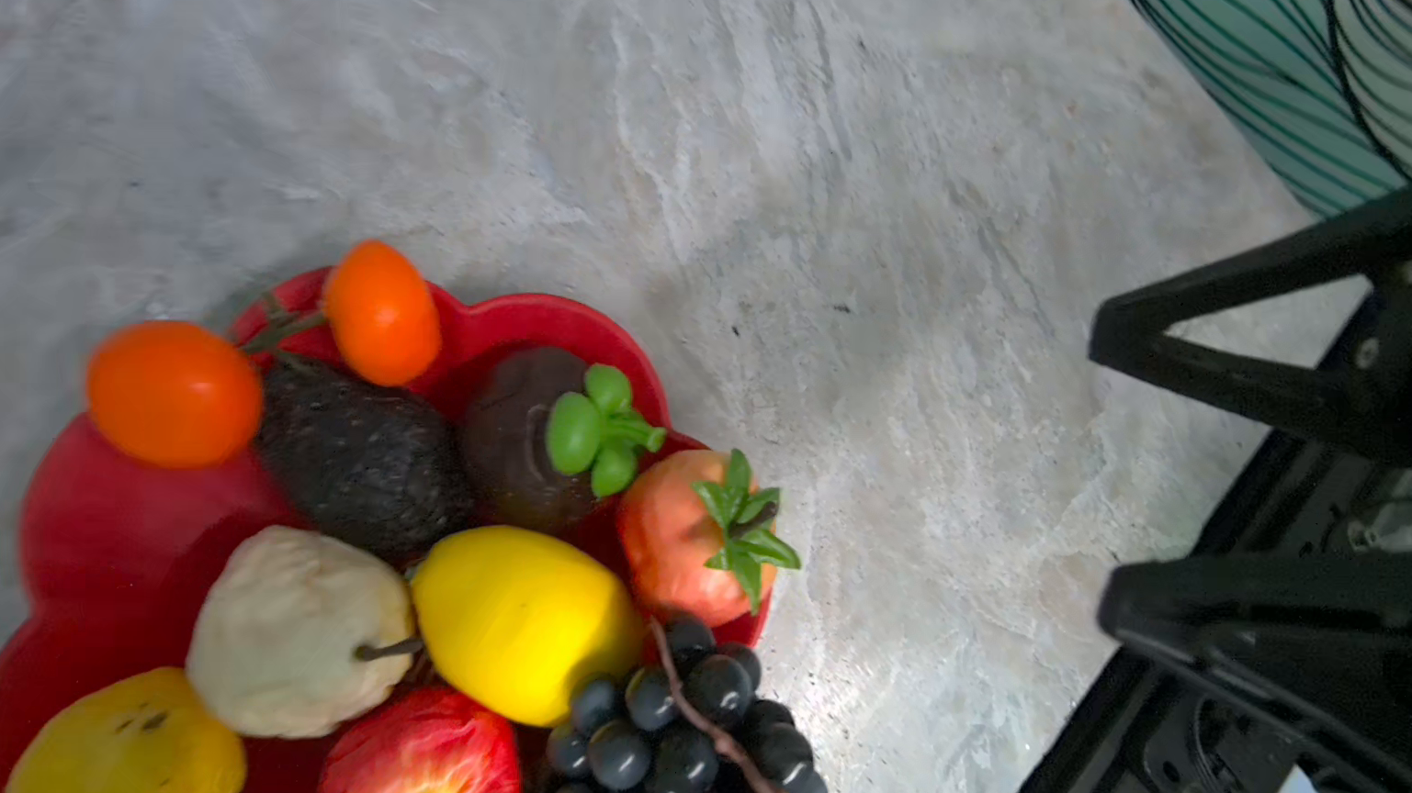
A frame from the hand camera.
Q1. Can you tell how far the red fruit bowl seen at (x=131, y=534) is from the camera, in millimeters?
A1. Somewhere near 210 mm.

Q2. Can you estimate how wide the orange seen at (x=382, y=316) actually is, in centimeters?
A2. Approximately 3.4 cm.

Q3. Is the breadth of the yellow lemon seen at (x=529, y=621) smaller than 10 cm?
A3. yes

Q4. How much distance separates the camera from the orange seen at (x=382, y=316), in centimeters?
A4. That's 20.0 cm.

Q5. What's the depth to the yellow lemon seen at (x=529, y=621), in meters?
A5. The yellow lemon seen at (x=529, y=621) sits about 0.201 m away.

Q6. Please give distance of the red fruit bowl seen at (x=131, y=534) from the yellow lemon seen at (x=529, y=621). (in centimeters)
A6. Looks like 14.0 cm.

